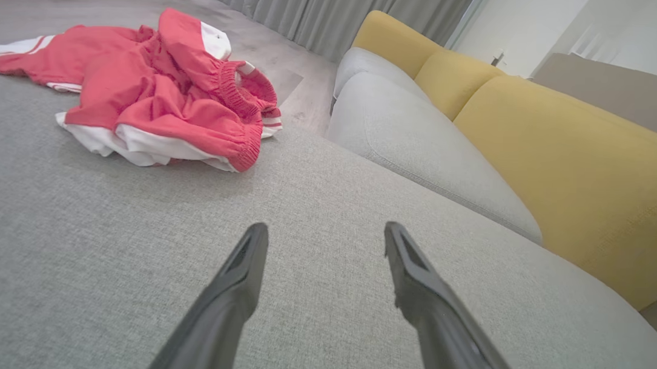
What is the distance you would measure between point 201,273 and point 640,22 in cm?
232.4

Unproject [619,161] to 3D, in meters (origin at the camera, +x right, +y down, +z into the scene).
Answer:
(0.712, -0.057, 0.706)

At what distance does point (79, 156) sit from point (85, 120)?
0.028 meters

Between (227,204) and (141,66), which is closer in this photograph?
(227,204)

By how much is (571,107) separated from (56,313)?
128.4 cm

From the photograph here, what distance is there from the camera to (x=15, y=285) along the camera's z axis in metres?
0.130

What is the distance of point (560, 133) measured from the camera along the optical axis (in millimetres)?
923

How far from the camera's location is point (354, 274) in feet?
0.744

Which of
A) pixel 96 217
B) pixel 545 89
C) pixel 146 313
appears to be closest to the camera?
pixel 146 313

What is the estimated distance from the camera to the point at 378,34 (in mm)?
2648

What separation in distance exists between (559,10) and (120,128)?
2.329 meters

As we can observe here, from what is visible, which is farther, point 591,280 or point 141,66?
point 591,280

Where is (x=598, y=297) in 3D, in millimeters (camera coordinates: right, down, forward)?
(425, 177, 439)

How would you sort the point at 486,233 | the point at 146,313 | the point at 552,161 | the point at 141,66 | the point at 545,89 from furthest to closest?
1. the point at 545,89
2. the point at 552,161
3. the point at 486,233
4. the point at 141,66
5. the point at 146,313

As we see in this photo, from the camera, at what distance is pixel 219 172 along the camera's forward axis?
255 millimetres

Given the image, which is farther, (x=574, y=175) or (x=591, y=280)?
(x=574, y=175)

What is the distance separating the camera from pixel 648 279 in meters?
0.666

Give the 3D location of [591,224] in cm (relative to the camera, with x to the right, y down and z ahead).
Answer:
(63.5, 9.5, 69.4)

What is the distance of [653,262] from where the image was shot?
64.1cm

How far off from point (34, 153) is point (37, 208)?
2.09 inches

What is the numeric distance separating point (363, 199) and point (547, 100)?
110.7 cm

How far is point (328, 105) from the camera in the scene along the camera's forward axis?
201.3 centimetres

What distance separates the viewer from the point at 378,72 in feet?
5.483
